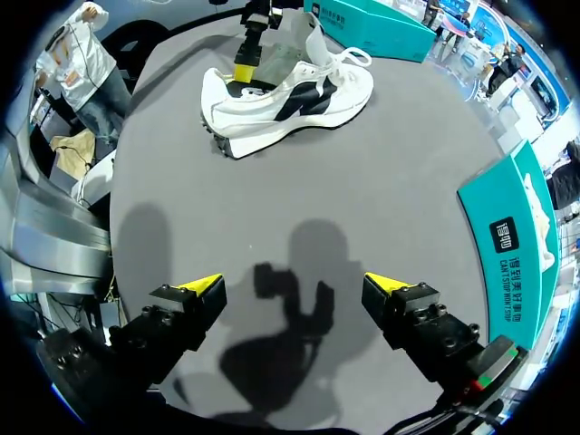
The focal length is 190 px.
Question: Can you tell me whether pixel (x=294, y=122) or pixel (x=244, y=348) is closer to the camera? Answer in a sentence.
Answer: Pixel (x=244, y=348) sits closer.

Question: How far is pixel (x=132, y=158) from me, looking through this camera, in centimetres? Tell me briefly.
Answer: Depth: 26.4 centimeters.

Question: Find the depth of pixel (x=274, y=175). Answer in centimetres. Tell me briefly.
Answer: 25.6 centimeters, roughly.

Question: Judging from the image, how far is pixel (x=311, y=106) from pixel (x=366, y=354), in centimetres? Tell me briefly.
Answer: Around 34.1 centimeters.

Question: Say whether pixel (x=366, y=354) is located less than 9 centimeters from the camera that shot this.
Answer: nope

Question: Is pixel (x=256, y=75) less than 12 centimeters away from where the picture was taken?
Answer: nope

